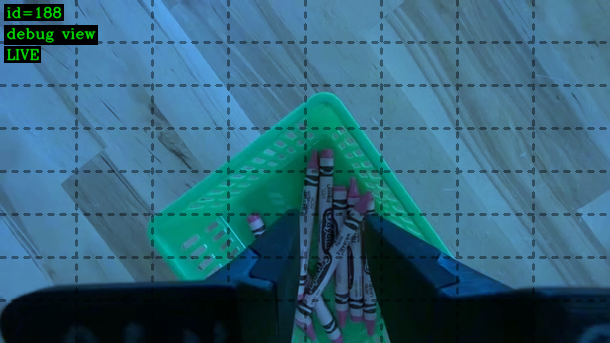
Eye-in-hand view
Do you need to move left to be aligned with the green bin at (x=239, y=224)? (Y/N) Y
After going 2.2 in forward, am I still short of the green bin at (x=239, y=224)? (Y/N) Y
